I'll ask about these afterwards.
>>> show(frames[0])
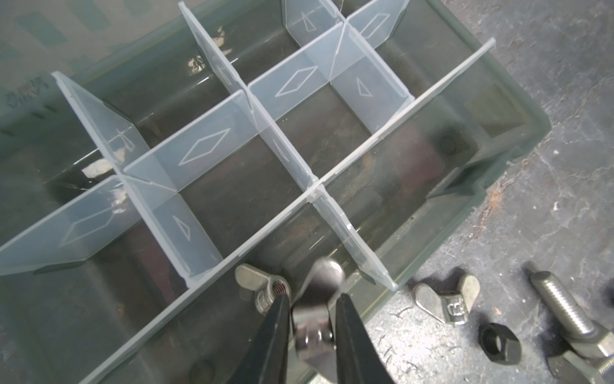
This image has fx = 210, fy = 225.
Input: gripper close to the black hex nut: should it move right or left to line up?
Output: Right.
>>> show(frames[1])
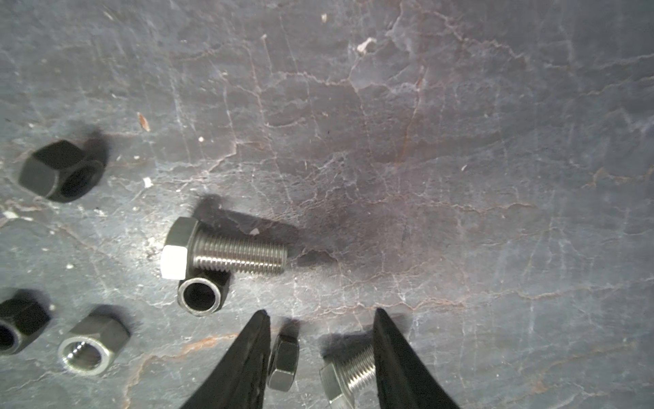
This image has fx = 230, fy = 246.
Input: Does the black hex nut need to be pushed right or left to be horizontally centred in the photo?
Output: Right.
